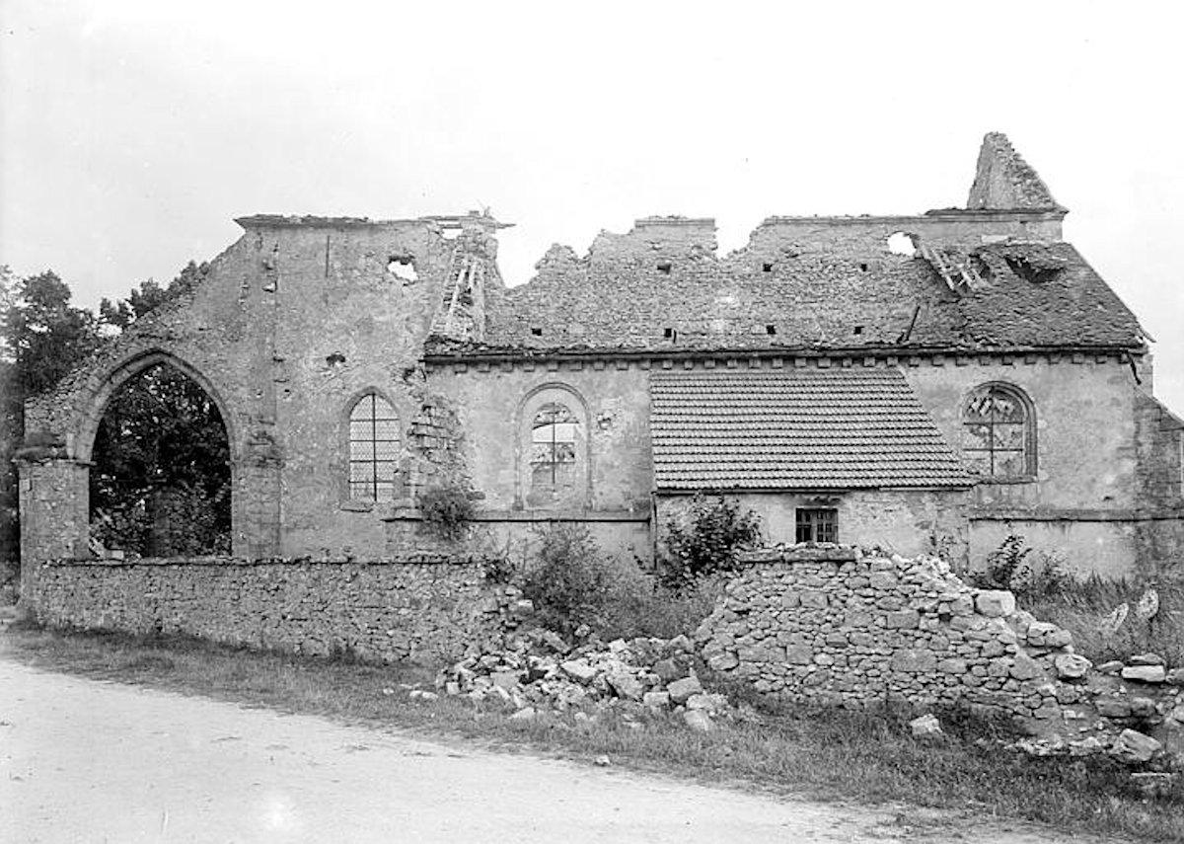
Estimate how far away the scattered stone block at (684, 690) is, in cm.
1240.6
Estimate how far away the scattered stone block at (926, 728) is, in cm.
1135.9
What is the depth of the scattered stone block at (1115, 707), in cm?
1102.3
